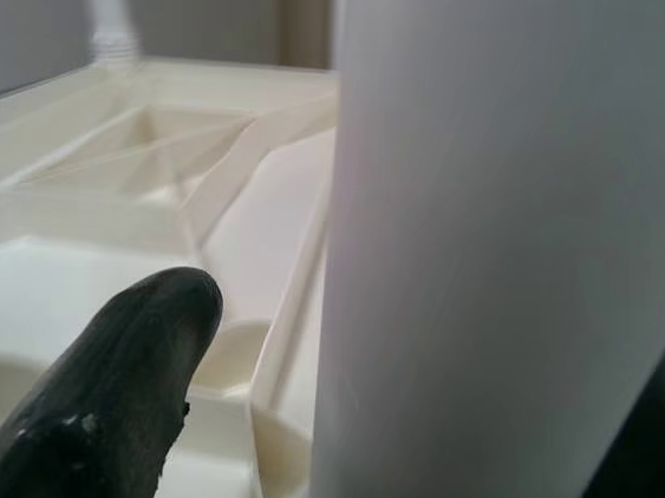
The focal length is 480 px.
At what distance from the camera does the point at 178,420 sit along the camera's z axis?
7.3cm

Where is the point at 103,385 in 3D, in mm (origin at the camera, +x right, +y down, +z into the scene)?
(-29, 17, 60)

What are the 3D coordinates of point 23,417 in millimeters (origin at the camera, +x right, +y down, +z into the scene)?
(-37, 20, 56)

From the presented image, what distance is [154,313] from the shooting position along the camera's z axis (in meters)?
0.072

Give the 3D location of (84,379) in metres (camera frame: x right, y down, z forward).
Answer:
(-0.031, 0.016, 0.060)

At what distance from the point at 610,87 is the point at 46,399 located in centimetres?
6.7

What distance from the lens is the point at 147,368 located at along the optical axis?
0.218ft

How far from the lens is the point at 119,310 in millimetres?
71

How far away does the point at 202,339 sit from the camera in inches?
3.26

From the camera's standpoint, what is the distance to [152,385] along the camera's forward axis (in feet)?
0.219

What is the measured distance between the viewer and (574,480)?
0.064 meters

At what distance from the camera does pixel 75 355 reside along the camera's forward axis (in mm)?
64

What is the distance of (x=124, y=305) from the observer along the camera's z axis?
0.237 ft
